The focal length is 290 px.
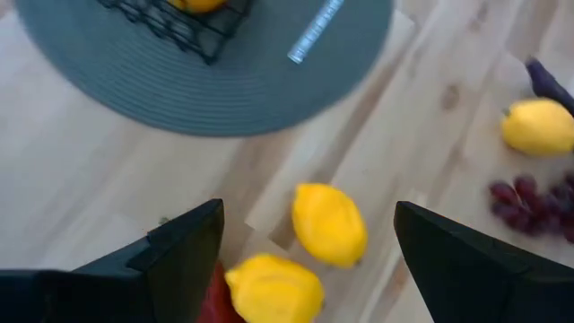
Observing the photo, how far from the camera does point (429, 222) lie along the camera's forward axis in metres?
0.086

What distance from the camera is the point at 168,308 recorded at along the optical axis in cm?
6.7

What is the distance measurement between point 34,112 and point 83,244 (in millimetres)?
113

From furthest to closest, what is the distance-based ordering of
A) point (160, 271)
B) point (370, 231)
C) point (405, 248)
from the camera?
1. point (370, 231)
2. point (405, 248)
3. point (160, 271)

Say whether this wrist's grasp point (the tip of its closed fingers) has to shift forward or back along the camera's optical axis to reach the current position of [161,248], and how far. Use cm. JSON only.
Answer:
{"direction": "back", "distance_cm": 4.2}

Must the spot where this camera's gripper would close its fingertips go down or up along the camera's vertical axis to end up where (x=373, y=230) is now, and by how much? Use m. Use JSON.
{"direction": "down", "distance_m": 0.039}

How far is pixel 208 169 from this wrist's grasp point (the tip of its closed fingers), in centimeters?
15.4

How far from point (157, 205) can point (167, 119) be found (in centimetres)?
7.2

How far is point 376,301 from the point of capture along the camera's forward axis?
243 millimetres

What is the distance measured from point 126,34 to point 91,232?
170 millimetres

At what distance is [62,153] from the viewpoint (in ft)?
0.737

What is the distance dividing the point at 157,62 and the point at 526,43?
403 millimetres

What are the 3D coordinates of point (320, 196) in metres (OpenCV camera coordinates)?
(0.023, 0.023, 0.214)

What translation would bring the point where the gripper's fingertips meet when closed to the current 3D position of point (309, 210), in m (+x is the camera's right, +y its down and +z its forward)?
(0.005, 0.014, 0.101)

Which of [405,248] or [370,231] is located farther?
[370,231]

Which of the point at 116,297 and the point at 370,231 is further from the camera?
the point at 370,231

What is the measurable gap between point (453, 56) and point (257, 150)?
238 millimetres

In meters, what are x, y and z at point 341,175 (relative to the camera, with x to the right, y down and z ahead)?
(0.047, 0.010, 0.261)

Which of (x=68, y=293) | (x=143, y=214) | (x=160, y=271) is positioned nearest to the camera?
(x=68, y=293)

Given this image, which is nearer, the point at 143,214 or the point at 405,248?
the point at 405,248

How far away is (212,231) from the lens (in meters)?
0.092

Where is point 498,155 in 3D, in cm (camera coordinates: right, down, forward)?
(21.4, -0.9, 29.4)

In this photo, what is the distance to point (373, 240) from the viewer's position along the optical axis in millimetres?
254

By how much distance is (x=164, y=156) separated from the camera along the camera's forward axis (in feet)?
0.780

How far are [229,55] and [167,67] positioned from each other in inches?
2.18

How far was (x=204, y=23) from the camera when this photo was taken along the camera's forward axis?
0.871 ft

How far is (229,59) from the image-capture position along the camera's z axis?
0.265 meters
